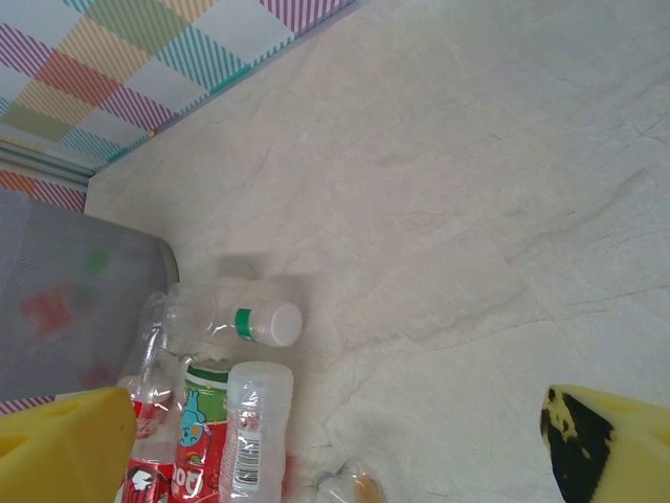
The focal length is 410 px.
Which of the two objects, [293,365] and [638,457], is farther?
[293,365]

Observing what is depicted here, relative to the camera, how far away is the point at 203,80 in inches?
23.07

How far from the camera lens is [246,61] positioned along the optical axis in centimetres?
54.8

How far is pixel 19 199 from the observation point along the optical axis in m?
0.40

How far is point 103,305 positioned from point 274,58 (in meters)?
0.35

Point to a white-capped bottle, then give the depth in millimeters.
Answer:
[224,320], 385 millimeters

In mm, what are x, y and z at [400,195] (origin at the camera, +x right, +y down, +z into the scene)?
(59, -48, 346)

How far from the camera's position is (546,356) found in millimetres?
254

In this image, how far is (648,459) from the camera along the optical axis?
0.06 m

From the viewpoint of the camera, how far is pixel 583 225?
256 millimetres

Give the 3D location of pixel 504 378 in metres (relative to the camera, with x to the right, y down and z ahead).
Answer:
(0.114, 0.082, 0.268)

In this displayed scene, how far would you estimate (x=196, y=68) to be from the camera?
56.3 cm

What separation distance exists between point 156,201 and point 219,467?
1.340 ft

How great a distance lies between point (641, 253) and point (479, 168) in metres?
0.12

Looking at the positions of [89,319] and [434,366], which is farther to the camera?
[89,319]

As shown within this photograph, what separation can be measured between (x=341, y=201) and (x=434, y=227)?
3.96 inches

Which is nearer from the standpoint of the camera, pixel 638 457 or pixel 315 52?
pixel 638 457

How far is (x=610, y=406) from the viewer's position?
7.8 centimetres
